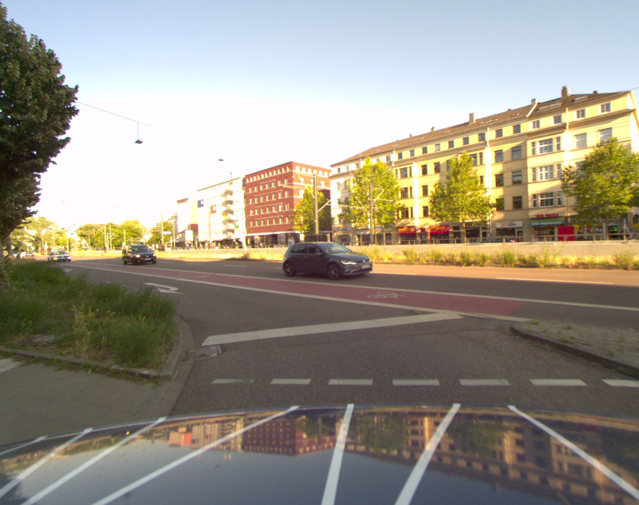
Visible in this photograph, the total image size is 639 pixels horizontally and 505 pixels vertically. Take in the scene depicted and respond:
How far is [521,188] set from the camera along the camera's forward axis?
129 ft

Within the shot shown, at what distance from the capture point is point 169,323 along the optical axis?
6258mm

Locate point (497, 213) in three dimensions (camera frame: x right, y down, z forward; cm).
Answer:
(2543, -553, 4178)

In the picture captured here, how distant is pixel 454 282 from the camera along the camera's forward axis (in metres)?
10.2

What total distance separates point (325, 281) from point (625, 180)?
107 feet

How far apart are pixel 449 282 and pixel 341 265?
3814mm

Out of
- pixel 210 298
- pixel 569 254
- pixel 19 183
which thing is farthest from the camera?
pixel 569 254

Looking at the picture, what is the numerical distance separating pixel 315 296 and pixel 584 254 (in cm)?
1351

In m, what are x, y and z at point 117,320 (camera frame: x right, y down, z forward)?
(-4.36, 1.48, 7.45)

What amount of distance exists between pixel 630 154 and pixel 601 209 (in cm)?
755

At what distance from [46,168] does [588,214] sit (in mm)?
40351

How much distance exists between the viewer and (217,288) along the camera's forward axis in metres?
12.5

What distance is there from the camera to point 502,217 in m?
41.4

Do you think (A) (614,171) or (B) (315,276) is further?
(A) (614,171)

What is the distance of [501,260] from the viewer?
12.5 metres

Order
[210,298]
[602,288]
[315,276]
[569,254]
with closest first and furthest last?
1. [602,288]
2. [210,298]
3. [315,276]
4. [569,254]

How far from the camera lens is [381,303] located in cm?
779

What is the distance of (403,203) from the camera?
166 ft

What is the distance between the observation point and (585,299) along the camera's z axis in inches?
264

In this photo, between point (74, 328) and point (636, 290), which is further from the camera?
point (636, 290)

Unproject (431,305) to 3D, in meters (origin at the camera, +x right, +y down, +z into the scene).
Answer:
(2.70, 1.26, 7.18)

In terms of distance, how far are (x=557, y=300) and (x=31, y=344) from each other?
10513mm

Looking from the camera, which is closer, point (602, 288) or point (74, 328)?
point (74, 328)
